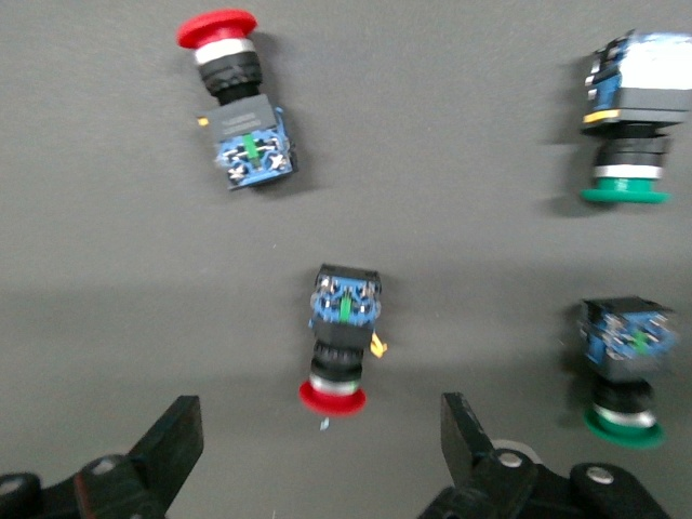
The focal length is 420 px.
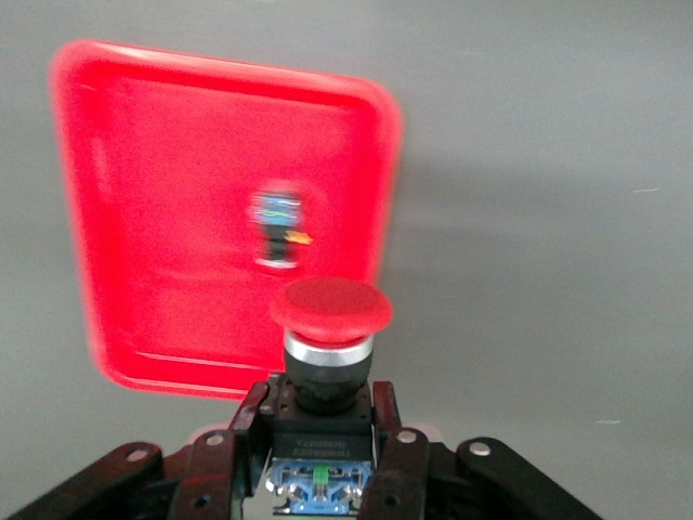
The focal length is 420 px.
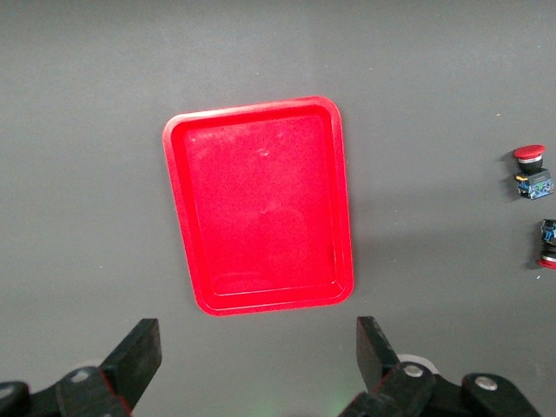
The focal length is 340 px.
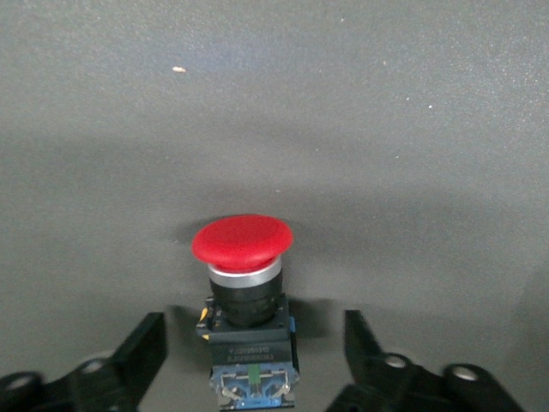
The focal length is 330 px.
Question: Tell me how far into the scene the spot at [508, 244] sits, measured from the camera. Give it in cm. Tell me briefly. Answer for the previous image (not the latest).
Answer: 55.9 cm from the camera.

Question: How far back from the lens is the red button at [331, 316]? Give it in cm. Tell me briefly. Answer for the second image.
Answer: Maybe 12.9 cm.

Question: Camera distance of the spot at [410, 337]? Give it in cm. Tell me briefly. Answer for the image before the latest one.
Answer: About 60.4 cm from the camera.

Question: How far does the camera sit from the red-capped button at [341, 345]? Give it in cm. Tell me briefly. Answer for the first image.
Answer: Depth: 22.1 cm.

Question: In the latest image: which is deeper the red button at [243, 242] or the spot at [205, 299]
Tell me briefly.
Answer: The spot at [205, 299].

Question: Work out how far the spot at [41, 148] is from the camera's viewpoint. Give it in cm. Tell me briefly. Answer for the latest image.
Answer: It's roughly 13.9 cm from the lens.

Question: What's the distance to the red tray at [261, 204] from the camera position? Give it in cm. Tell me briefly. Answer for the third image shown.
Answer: The camera is 54.7 cm from the red tray at [261, 204].

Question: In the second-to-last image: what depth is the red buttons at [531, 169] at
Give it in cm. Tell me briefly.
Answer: 50.5 cm, roughly.

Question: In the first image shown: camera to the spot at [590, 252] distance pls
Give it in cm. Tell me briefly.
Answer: Roughly 23.7 cm from the viewpoint.

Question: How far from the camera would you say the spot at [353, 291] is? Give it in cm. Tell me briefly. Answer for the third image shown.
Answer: About 58.3 cm from the camera.

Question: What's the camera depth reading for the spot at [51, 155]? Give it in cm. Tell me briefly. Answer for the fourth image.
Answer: It's about 14.0 cm away.

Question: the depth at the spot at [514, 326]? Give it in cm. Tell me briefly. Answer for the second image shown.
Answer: About 44.7 cm from the camera.

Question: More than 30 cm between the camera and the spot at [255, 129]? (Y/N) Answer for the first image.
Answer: N

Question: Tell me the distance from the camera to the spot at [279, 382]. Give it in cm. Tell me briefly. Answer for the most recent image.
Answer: Close to 13.7 cm.

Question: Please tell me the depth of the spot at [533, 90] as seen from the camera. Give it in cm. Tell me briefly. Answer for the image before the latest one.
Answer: It's about 49.9 cm away.

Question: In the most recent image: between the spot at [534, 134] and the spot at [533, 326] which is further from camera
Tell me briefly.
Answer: My answer is the spot at [533, 326].

